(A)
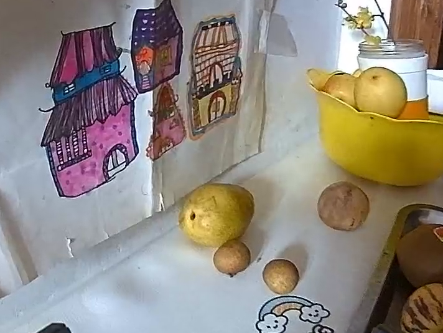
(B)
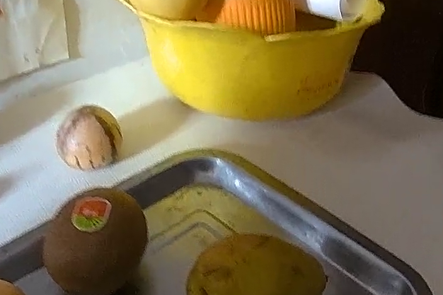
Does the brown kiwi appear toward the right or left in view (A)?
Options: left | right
right
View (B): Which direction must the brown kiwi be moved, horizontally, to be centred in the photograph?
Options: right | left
right
